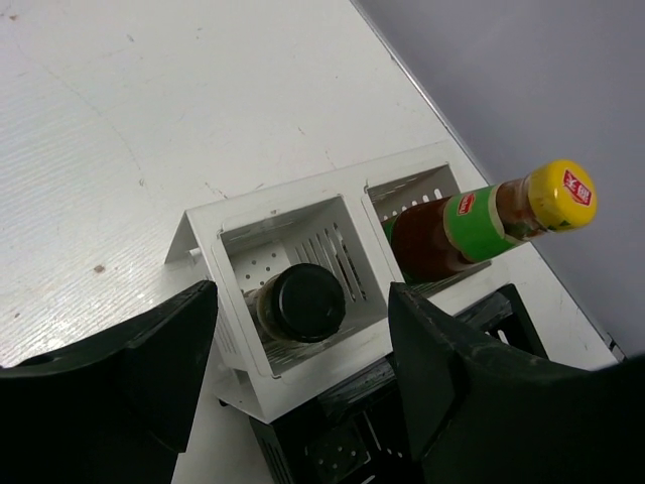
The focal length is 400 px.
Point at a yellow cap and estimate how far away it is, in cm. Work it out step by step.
Pixel: (562, 199)
Endpoints: (546, 164), (578, 226)
Apparent size = sqrt((578 - 546)**2 + (226 - 164)**2) = 70 px
True size ~ 3.1 cm
Distance from the camera = focal length * true size / apparent size = 400 * 3.1 / 70 = 17.7 cm
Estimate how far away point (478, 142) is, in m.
0.52
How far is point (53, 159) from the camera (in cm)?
28.7
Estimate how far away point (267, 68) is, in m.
0.39
